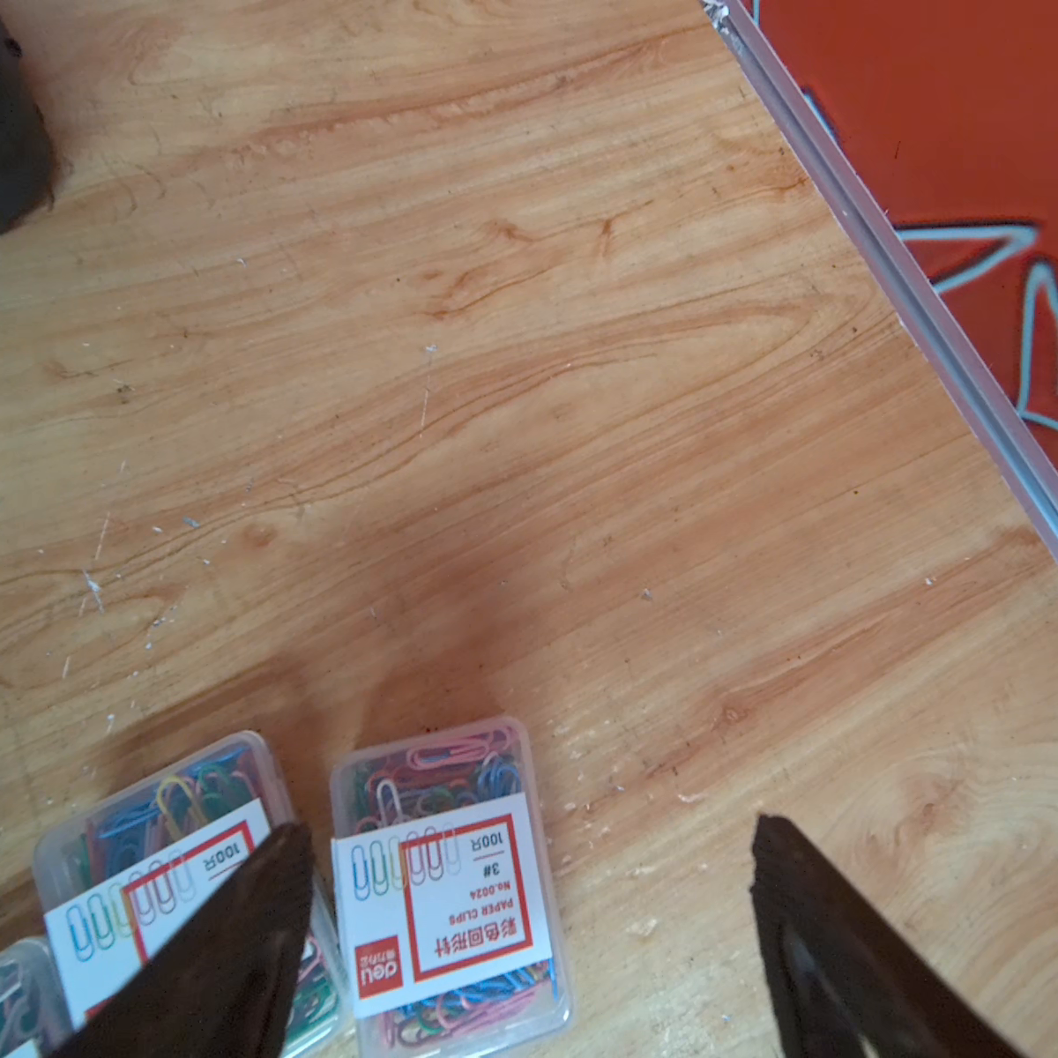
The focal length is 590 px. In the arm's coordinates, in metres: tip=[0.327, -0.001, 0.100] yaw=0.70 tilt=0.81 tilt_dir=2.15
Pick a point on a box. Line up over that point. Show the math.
Box: at (439, 850)
Going straight down, the gripper lands at: (511, 812)
Offset right in the image ~ -0.017 m
Offset up in the image ~ -0.008 m
Image right, in the arm's axes = (cos(yaw), sin(yaw)) = (cos(0.70), sin(0.70)) = (0.765, 0.644)
Image up, in the arm's axes = (-sin(yaw), cos(yaw)) = (-0.644, 0.765)
Move = offset right * image right + offset up * image up = -0.017 * (0.765, 0.644) + (-0.008) * (-0.644, 0.765) = (-0.008, -0.017) m
Goal = tip + move = (0.327, -0.001) + (-0.008, -0.017) = (0.319, -0.018) m
Length of the move = sqrt((-0.008)**2 + (-0.017)**2) = 0.019 m
Lined up already (within 0.02 m)? 0.019 < 0.02, so yes
